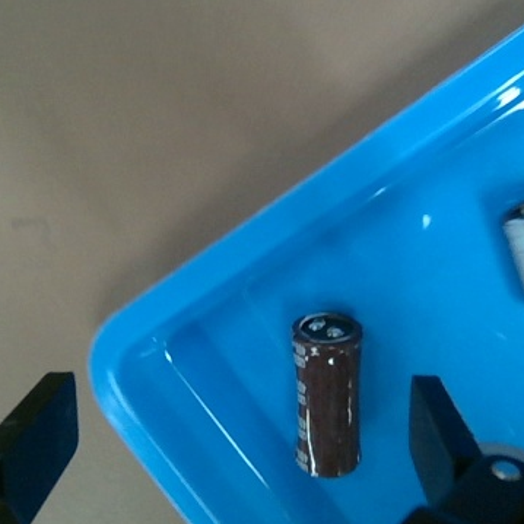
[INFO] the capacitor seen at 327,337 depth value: 220 mm
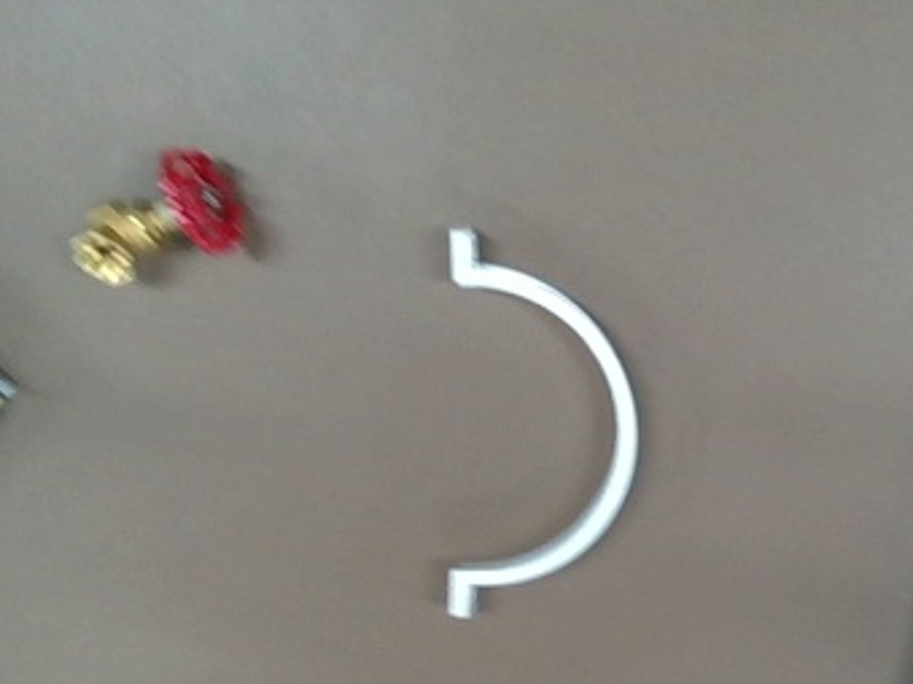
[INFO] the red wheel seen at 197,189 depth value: 483 mm
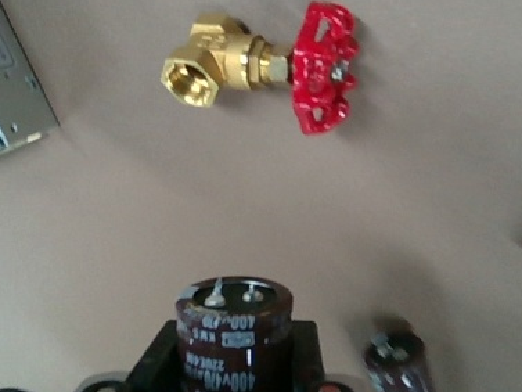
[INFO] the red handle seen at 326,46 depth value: 190 mm
